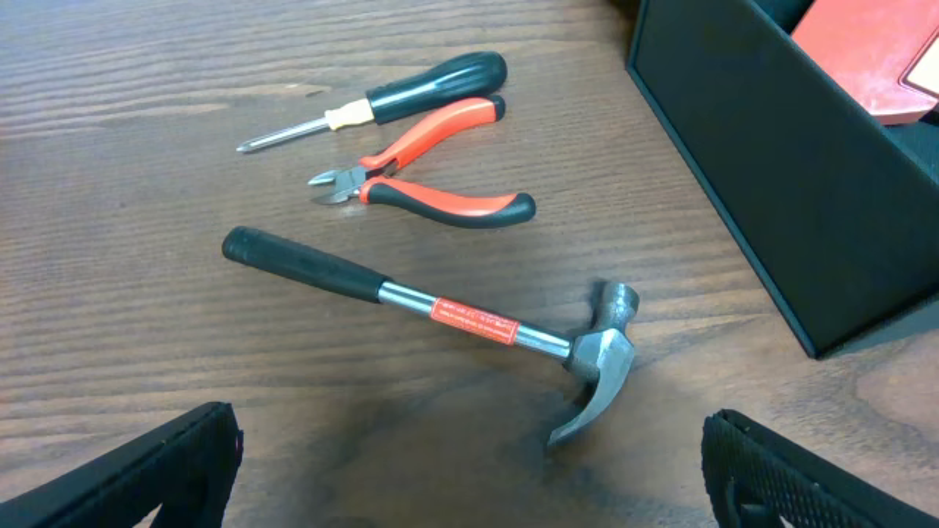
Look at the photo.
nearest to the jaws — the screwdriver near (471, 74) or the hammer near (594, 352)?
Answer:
Looks like the hammer.
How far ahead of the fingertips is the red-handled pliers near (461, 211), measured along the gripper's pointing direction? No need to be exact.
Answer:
Roughly 130 millimetres.
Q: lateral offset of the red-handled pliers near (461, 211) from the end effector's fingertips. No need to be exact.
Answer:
For the red-handled pliers near (461, 211): 5 millimetres left.
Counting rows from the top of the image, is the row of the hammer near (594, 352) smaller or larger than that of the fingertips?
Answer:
The row number is smaller for the hammer near (594, 352).
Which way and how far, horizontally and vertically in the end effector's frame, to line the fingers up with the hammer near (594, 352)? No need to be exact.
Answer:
Shift 45 millimetres right and 33 millimetres down.
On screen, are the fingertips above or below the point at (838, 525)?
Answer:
The fingertips appear above the point at (838, 525) in the shot.
